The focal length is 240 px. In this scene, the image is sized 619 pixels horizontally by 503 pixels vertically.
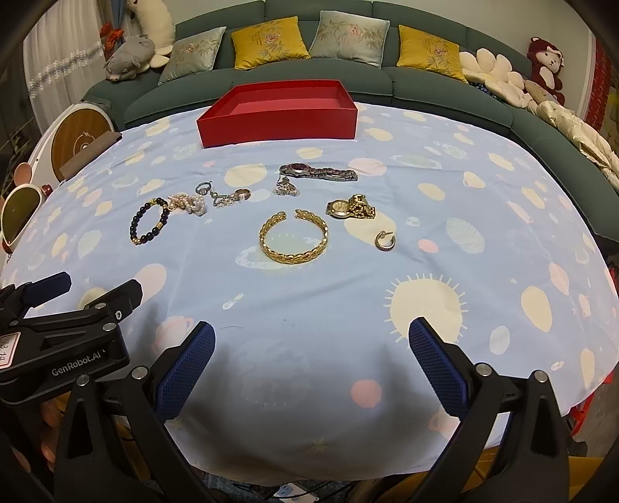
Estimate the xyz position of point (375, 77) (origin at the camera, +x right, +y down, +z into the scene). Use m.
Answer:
(0.282, -0.748, 0.803)

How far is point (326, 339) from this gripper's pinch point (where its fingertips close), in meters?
0.032

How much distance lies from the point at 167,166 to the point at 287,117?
19.9cm

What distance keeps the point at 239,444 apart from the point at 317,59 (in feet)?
4.609

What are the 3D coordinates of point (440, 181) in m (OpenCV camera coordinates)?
(0.166, -0.089, 0.262)

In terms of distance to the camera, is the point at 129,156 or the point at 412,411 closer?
the point at 412,411

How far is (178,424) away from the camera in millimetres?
108

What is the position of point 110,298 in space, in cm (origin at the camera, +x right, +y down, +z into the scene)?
(-11.1, 2.6, 9.7)

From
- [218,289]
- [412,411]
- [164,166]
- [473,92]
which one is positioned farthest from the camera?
[473,92]

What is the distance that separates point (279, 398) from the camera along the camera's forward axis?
0.126 m

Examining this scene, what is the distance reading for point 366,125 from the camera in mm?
366

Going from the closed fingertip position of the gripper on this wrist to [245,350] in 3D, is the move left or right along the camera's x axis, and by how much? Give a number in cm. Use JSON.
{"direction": "left", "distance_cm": 4.4}

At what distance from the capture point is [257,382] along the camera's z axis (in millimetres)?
132

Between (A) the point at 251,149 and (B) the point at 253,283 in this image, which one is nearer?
(B) the point at 253,283

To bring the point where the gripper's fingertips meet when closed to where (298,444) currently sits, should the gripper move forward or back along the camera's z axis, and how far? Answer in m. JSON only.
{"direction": "back", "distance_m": 0.023}

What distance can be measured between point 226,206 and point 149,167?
21.6 cm

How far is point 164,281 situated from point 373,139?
1.095ft

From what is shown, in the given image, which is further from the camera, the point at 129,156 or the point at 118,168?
the point at 129,156

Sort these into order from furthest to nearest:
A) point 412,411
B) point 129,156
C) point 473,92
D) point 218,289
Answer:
point 473,92
point 129,156
point 218,289
point 412,411

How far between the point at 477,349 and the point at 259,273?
181mm

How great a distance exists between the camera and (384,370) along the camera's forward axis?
0.444 feet

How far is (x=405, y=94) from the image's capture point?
799 millimetres

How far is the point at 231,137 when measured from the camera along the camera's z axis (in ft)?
1.048

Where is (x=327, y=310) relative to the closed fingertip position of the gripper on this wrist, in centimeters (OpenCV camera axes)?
(1.1, 0.5, 3.5)

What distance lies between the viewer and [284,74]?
0.834 m

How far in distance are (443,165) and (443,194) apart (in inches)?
3.10

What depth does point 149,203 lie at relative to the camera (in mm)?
249
